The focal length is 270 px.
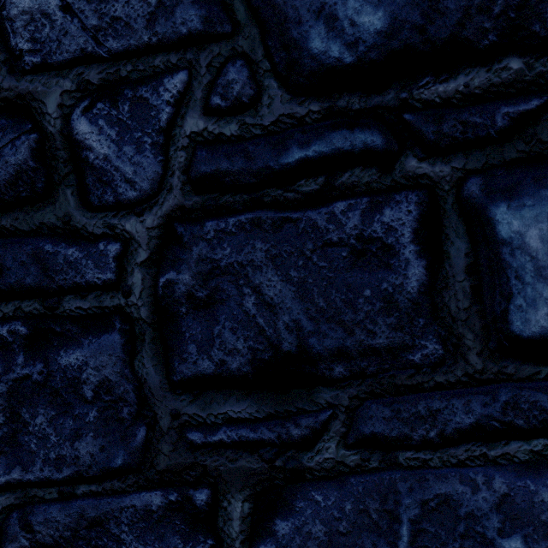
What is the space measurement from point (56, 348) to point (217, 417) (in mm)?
555

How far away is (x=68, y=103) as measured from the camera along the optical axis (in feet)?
2.76

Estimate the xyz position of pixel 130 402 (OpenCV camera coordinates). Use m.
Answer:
(-0.45, 0.40, 0.85)

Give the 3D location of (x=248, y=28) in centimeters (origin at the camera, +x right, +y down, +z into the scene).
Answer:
(-7, -72, 81)

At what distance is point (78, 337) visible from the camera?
2.82 ft

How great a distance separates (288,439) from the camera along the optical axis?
2.72 feet

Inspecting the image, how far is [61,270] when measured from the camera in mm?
856

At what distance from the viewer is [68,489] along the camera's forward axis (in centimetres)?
87

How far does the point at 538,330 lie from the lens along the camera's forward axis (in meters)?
0.78

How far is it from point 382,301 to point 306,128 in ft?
1.82

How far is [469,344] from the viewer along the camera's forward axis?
2.60ft

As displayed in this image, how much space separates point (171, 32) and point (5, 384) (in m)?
1.21

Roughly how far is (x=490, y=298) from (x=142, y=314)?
3.38ft

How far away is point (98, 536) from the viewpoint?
87 cm

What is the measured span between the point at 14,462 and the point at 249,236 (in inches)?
40.9

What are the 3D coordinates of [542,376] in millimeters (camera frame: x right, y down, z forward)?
(768, 293, 784)

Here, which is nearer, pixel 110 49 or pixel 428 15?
pixel 428 15

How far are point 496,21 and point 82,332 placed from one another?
151 cm

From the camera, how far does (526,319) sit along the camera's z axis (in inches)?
30.8

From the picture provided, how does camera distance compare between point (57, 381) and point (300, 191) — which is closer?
point (300, 191)
